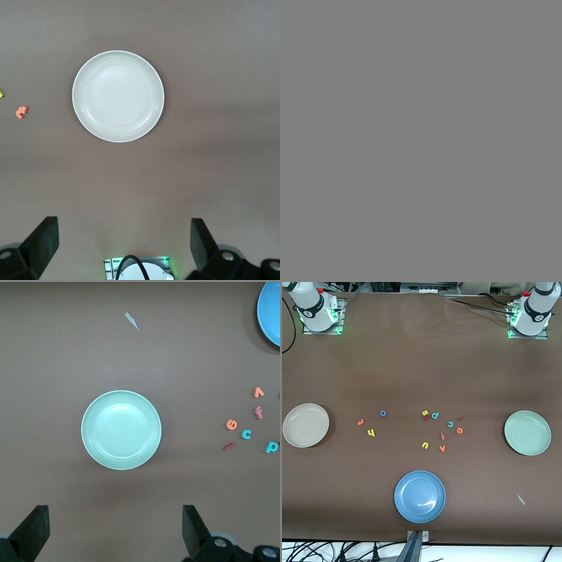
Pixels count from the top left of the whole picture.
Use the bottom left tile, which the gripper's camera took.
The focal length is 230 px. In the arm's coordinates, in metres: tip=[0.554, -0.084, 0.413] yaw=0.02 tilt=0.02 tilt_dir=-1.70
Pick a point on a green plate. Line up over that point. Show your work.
Green plate: pixel (121, 430)
Spot straight below the gripper: (127, 431)
Offset right in the image ≈ -0.015 m
Offset up in the image ≈ 0.003 m
Image right, in the arm's axes = (cos(yaw), sin(yaw)) = (cos(0.02), sin(0.02)) = (1.000, 0.020)
Image up, in the arm's axes = (-sin(yaw), cos(yaw)) = (-0.020, 1.000)
Move = offset right × image right + offset up × image up = -0.015 × (1.000, 0.020) + 0.003 × (-0.020, 1.000) = (-0.015, 0.003) m
Goal = tip + move = (0.554, -0.084) + (-0.015, 0.003) = (0.539, -0.081) m
Distance to move = √((-0.015)² + 0.003²) = 0.015 m
Lined up already (within 0.02 m)? 0.015 < 0.02, so yes
